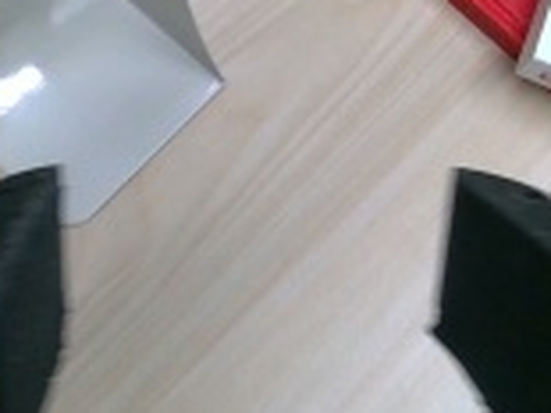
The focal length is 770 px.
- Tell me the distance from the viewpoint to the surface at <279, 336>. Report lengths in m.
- Looks like 0.280 meters.
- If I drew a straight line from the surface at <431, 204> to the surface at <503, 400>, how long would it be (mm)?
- Around 212 millimeters, point to point.
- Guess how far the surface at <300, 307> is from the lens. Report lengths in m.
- Estimated at 0.283 meters.
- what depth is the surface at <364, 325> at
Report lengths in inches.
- Its depth is about 11.3 inches.
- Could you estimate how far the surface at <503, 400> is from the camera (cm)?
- Depth: 9.4 centimeters.
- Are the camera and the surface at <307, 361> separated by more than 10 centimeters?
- yes
